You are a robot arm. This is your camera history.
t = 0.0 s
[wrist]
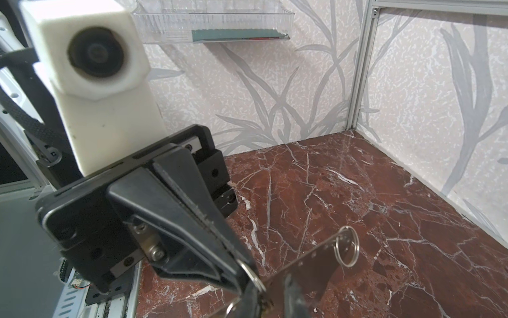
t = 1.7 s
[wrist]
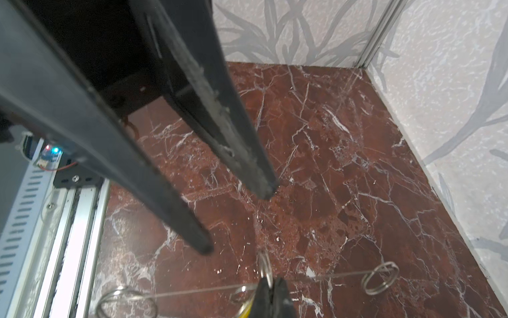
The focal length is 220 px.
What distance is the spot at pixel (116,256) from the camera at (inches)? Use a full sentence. The camera is separated from the spot at pixel (116,256) by 14.6 inches.
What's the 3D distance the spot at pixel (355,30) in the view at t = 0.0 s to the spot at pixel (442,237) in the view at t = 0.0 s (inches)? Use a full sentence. Between the spot at pixel (355,30) in the view at t = 0.0 s and the spot at pixel (442,237) in the view at t = 0.0 s, the distance is 23.8 inches.
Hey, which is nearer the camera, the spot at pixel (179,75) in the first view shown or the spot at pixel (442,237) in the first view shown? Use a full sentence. Depth-wise, of the spot at pixel (179,75) in the first view shown and the spot at pixel (442,237) in the first view shown, the nearer is the spot at pixel (442,237) in the first view shown.
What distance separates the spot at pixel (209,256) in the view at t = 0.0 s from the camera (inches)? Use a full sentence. The distance from the camera to the spot at pixel (209,256) in the view at t = 0.0 s is 3.9 inches.
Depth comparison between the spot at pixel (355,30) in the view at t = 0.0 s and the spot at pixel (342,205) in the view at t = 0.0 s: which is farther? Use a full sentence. Between the spot at pixel (342,205) in the view at t = 0.0 s and the spot at pixel (355,30) in the view at t = 0.0 s, the one that lies farther from the camera is the spot at pixel (355,30) in the view at t = 0.0 s.
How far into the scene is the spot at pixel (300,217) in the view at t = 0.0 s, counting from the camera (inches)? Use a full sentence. From where the picture was taken, the spot at pixel (300,217) in the view at t = 0.0 s is about 20.7 inches away.
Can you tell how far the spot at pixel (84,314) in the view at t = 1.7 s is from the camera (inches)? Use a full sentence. Measured from the camera, the spot at pixel (84,314) in the view at t = 1.7 s is 13.0 inches away.
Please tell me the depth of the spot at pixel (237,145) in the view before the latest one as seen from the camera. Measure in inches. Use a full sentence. As far as I can tell, the spot at pixel (237,145) in the view before the latest one is 32.2 inches from the camera.
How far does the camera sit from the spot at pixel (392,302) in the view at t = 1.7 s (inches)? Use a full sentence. Measured from the camera, the spot at pixel (392,302) in the view at t = 1.7 s is 15.1 inches away.
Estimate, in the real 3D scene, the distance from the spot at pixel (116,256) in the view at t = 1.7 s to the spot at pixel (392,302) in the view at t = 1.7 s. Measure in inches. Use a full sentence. The straight-line distance between the spot at pixel (116,256) in the view at t = 1.7 s and the spot at pixel (392,302) in the view at t = 1.7 s is 18.6 inches.
